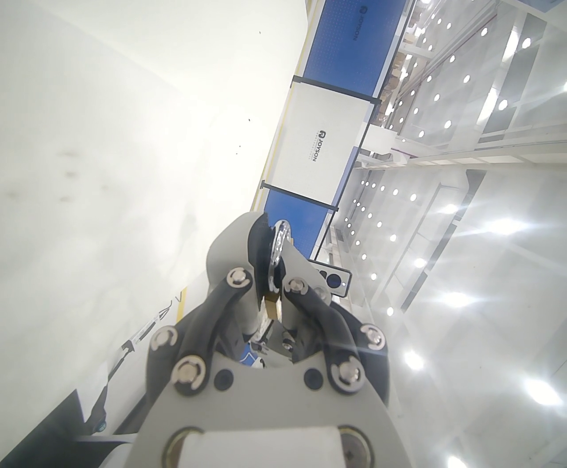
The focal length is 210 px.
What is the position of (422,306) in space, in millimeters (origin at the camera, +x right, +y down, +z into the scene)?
(2856, 1422, 4010)

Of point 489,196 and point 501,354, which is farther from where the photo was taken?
point 489,196

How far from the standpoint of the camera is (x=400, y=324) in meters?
4.46

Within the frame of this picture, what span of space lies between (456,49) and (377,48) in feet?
12.21

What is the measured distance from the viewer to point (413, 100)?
5455mm

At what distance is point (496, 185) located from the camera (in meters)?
3.16

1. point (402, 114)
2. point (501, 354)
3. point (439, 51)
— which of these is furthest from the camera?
point (402, 114)

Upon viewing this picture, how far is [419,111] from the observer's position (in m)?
5.16

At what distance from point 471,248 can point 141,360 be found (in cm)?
465.9

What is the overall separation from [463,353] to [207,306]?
4.53m

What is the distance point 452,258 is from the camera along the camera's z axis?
3.64 meters

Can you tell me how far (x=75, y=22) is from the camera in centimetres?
9.9

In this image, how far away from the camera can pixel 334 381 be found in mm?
60

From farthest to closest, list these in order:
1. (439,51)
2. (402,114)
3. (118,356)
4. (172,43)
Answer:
1. (402,114)
2. (439,51)
3. (118,356)
4. (172,43)

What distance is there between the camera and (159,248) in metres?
0.27

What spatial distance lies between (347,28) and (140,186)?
338.2 cm

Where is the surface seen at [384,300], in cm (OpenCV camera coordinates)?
(274.5, 166.9, 525.5)

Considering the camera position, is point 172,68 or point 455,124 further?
point 455,124

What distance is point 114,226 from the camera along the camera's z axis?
0.19m

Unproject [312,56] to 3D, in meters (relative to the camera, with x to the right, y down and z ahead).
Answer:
(0.457, -2.211, 2.558)

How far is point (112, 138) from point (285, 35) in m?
0.41

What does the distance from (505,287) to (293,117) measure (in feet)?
12.18

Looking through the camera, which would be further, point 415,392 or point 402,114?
point 402,114
